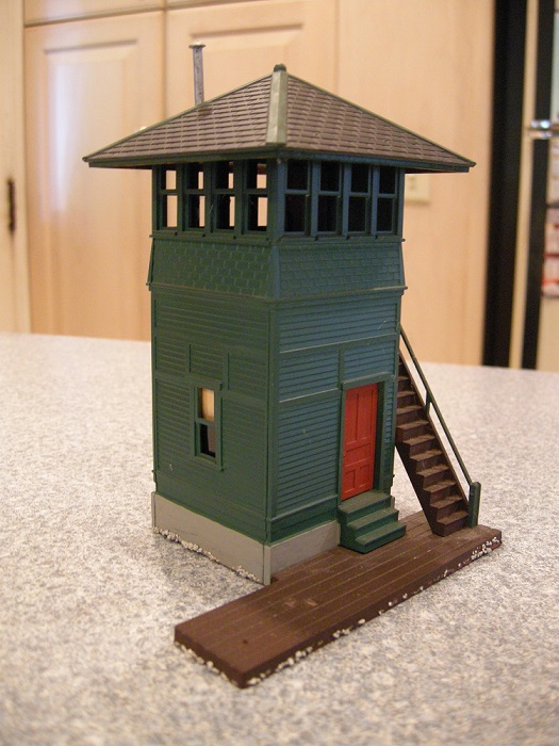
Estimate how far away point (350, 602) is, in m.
0.152
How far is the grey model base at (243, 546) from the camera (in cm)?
17.8
